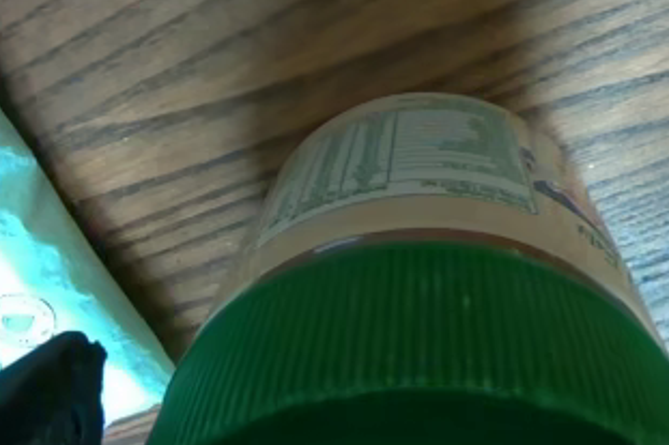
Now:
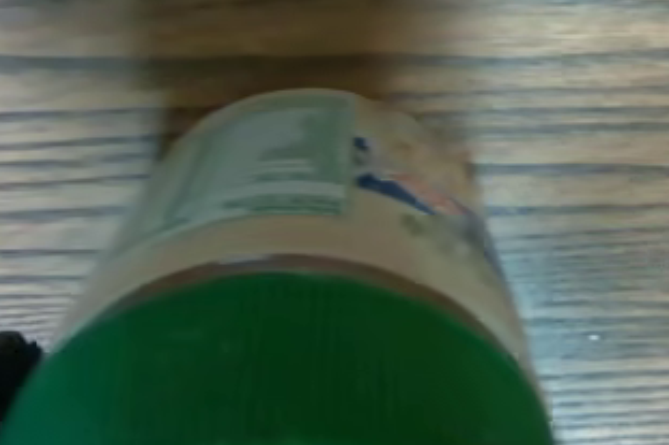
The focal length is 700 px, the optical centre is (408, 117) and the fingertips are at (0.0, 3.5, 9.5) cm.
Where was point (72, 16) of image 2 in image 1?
[264, 47]
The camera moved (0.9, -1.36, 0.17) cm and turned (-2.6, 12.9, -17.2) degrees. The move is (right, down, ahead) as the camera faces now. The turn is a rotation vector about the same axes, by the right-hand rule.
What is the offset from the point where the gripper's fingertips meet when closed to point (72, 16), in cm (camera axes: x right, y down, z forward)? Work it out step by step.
In image 1: (264, 47)
Lens distortion: small
Corrected for the turn = (264, 47) rotated by (2.6, -12.9, 17.2) degrees = (125, -59)
Shift in y = -59 - 16 = -75 px
Pixels from centre = -59 - 117 = -176 px
Depth = (focal length * move down - pixels from centre * move ahead) / shift = (700 * (-1.36) - (-176) * 0.17) / (-75) = (-952 - (-29.92)) / (-75) = -922.08 / (-75) = 12.3 cm
Right of the camera = (x - centre x) * depth / focal length = (72 - 408) * 12.3 / 700 = -5.9 cm
Down from the camera = (y - centre y) * depth / focal length = (16 - 117) * 12.3 / 700 = -1.8 cm
Offset = (right, down, depth) - fingertips = (-5.9, -1.8, 12.3) - (0.0, 3.5, 9.5) = (-5.9, -5.3, 2.8) cm
If I closed now, would that point be between the fingertips? no
